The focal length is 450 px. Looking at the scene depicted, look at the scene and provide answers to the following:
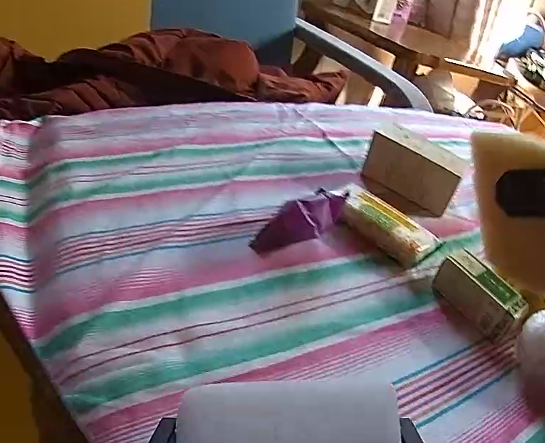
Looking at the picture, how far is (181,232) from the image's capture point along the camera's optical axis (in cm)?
32.1

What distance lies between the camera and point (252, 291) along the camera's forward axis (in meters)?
0.288

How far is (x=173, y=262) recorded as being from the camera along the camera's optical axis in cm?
29.4

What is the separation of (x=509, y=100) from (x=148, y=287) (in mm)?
1947

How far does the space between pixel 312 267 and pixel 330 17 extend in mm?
1144

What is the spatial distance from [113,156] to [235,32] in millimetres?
742

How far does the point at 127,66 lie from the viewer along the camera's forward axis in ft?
1.846

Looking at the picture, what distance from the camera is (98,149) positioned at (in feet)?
1.299

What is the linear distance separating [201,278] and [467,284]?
0.627 feet

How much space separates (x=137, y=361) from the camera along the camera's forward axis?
0.223 meters

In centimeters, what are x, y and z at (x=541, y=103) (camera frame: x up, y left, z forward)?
(55.6, -111.6, 160.9)

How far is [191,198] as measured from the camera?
361 millimetres

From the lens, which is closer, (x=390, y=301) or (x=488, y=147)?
(x=488, y=147)

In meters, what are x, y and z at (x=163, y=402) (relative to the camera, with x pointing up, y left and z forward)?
(-0.089, 0.056, 0.206)

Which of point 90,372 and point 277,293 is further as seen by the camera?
point 277,293

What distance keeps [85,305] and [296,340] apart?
0.130 meters

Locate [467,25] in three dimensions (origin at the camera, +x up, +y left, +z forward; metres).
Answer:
(0.767, -0.703, 1.445)

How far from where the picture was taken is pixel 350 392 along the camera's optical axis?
0.107 meters

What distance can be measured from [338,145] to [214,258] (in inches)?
9.99

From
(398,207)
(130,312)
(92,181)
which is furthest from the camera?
(398,207)

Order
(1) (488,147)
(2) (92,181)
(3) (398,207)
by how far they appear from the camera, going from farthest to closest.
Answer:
(3) (398,207) > (2) (92,181) > (1) (488,147)

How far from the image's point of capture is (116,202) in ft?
1.103
